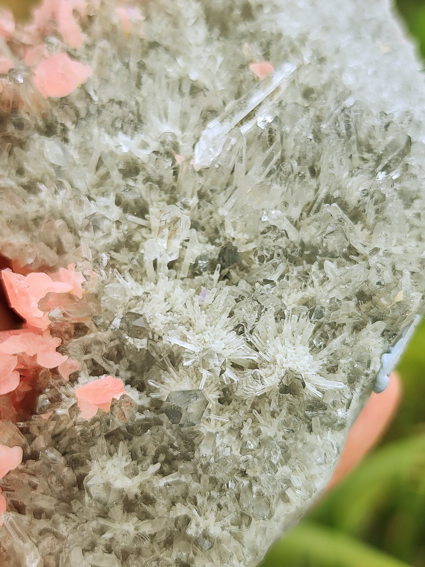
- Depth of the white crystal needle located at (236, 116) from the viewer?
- The camera is 140 millimetres from the white crystal needle located at (236, 116).
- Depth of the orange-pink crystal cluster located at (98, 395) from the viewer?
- The camera is 121 millimetres from the orange-pink crystal cluster located at (98, 395).
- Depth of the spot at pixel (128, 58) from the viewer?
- The camera is 152 millimetres from the spot at pixel (128, 58).
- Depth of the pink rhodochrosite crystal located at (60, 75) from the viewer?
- The camera is 143 millimetres from the pink rhodochrosite crystal located at (60, 75).
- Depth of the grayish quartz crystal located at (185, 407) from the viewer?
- The camera is 117 millimetres from the grayish quartz crystal located at (185, 407).
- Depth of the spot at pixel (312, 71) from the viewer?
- The camera is 150 millimetres from the spot at pixel (312, 71).
